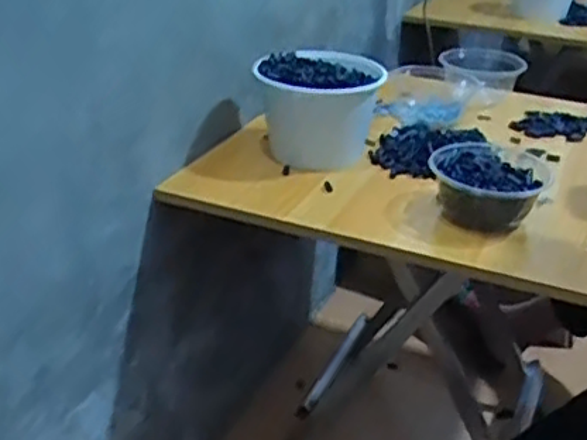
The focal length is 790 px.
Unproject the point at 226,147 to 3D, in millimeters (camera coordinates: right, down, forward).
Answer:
(-86, -93, 1010)

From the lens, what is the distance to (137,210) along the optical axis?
96.3 cm

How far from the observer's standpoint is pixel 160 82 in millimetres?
979

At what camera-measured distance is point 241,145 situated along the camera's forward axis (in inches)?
40.20

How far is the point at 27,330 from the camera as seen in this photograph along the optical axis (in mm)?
816

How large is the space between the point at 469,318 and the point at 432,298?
0.252ft

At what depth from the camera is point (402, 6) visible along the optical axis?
1574 mm

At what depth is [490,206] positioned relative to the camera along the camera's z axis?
0.841m

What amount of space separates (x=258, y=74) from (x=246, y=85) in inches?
5.18

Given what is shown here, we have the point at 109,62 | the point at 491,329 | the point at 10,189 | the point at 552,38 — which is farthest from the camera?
the point at 552,38

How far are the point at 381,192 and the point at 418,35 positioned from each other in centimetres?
83.5

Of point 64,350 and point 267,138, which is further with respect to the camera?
point 267,138

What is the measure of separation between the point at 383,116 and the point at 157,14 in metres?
0.341

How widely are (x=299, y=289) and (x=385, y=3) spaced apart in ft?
1.869

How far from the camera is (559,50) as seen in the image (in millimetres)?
1629

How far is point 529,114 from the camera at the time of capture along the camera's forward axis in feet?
3.766

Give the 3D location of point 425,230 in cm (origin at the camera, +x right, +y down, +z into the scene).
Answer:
(14.1, 1.1, 83.6)

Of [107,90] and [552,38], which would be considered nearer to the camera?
[107,90]

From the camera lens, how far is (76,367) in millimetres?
858

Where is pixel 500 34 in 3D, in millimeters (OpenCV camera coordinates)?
(416, -373, 1577)

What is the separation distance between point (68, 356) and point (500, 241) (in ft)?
1.571

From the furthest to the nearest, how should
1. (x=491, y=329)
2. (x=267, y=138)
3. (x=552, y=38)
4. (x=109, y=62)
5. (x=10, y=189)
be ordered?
(x=552, y=38)
(x=491, y=329)
(x=267, y=138)
(x=109, y=62)
(x=10, y=189)

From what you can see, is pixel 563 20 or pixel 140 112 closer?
pixel 140 112
